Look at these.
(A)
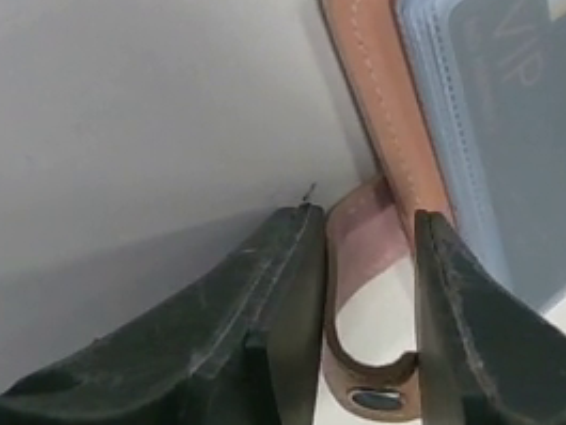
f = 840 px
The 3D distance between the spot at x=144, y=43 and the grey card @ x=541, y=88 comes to 77mm.
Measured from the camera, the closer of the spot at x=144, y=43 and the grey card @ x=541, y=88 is the spot at x=144, y=43.
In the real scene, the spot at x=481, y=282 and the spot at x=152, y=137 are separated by 56mm, point to point.
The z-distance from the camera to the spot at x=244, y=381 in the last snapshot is 85mm.
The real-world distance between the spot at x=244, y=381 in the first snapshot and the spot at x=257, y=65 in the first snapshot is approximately 62mm.
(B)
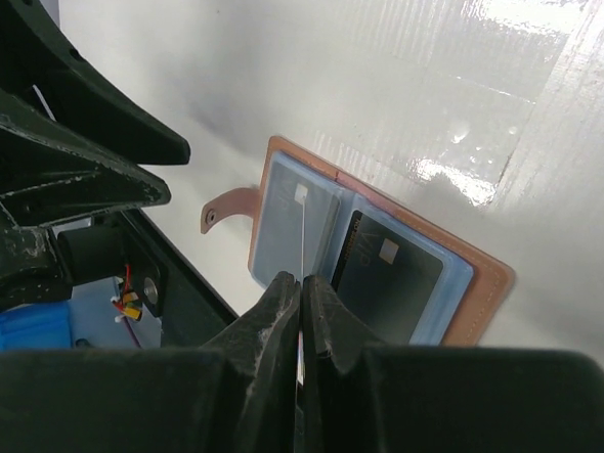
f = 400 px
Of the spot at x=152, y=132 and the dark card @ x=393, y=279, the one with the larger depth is the spot at x=152, y=132.
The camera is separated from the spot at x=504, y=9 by 147mm.
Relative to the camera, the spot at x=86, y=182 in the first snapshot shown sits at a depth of 129mm.
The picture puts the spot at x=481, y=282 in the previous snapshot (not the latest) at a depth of 103mm.
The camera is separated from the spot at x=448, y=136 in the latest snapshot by 171mm.
